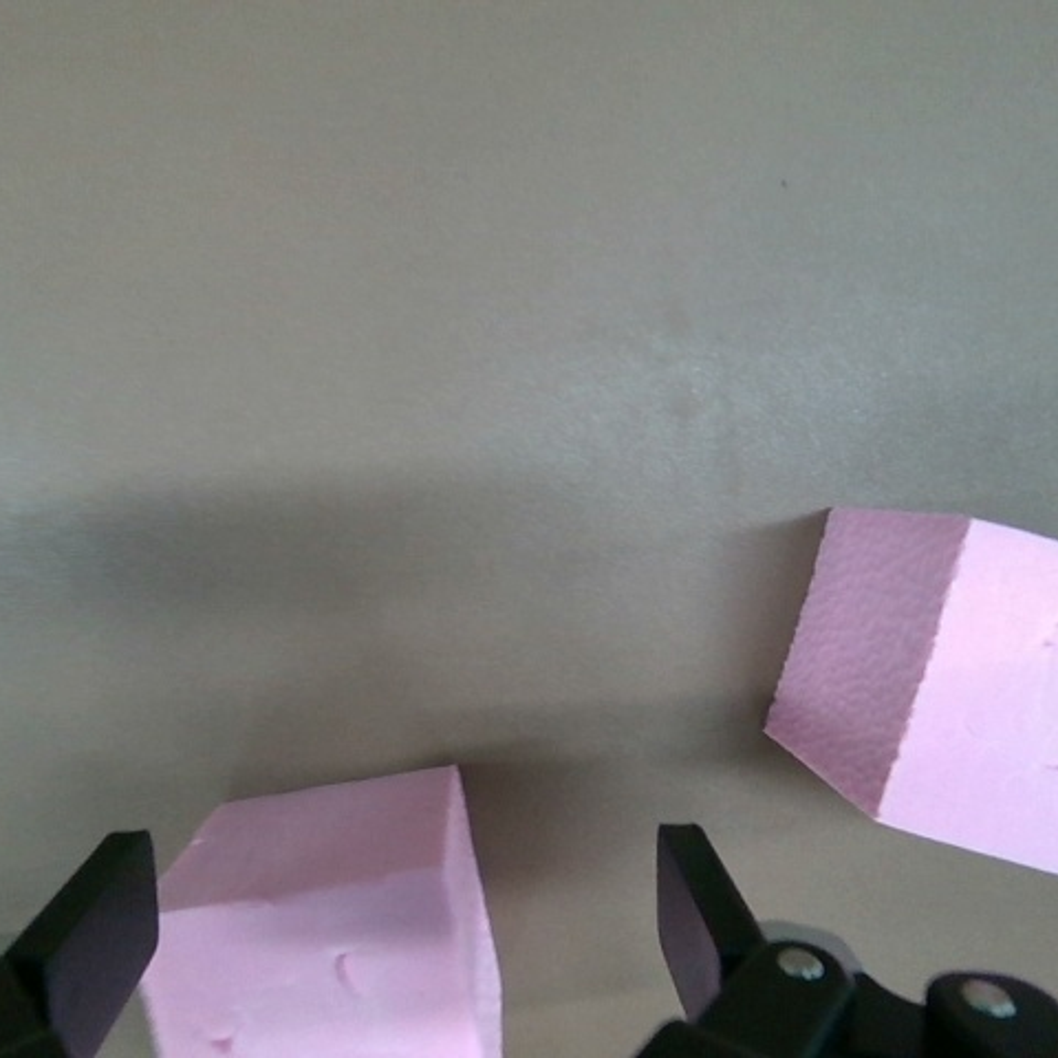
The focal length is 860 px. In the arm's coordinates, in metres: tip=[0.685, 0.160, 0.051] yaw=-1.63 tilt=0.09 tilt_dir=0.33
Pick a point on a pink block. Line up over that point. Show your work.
Pink block: pixel (340, 918)
Where the gripper would land: (415, 806)
Gap right in the image ≈ -0.013 m
Gap up in the image ≈ -0.014 m
Image right, in the arm's axes = (cos(yaw), sin(yaw)) = (cos(-1.63), sin(-1.63)) = (-0.059, -0.998)
Image up, in the arm's axes = (-sin(yaw), cos(yaw)) = (0.998, -0.059)
Move = gap right × image right + gap up × image up = -0.013 × (-0.059, -0.998) + (-0.014) × (0.998, -0.059) = (-0.013, 0.014) m
Goal = tip + move = (0.685, 0.160) + (-0.013, 0.014) = (0.672, 0.174) m
Length of the move = √((-0.013)² + 0.014²) = 0.019 m
Already lined up (within 0.02 m)? 0.019 < 0.02, so yes
